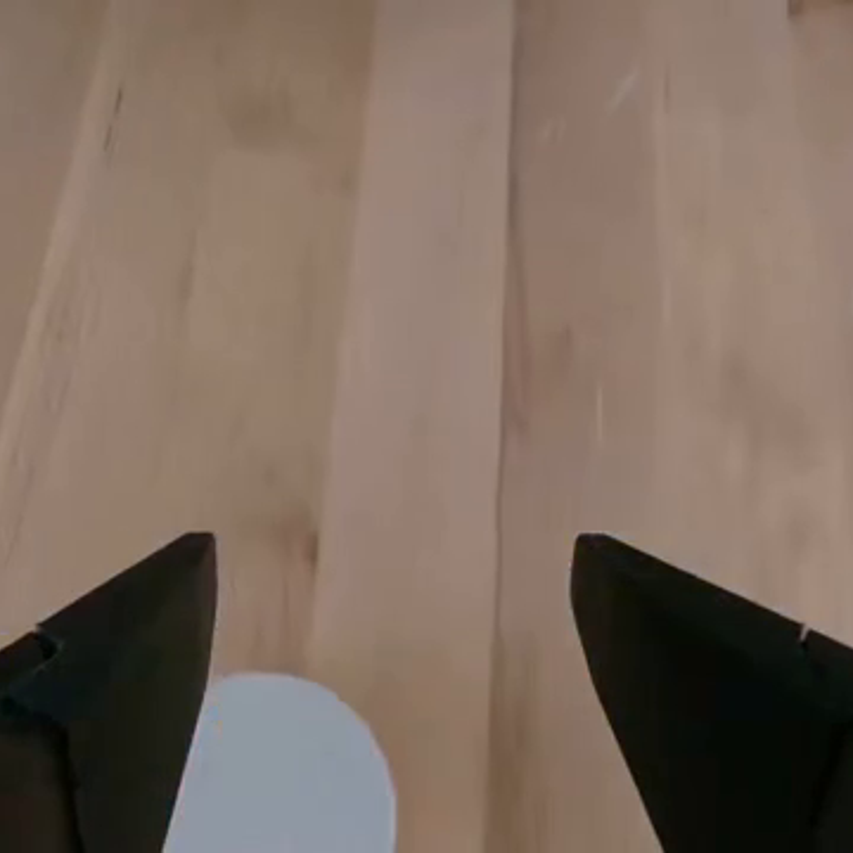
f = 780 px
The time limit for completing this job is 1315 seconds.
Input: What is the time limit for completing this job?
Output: The time limit for this job is 1315 seconds.
Input: The point at 278,764 sits on which side of the fingers, left or right?
Output: left
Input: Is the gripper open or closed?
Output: Open
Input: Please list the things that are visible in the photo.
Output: Wooden surface, white round-edged object, two black gripper fingers
Input: For the gripper to line up with the point at 278,764, what vertical move in the gripper's frame is needed? Answer in inches. Leave out the unit. Use signs: + is up.
Output: -1.6
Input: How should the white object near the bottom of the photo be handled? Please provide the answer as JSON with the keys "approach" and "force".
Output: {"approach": "move slowly and centre the object between the fingers before closing", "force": "gentle"}
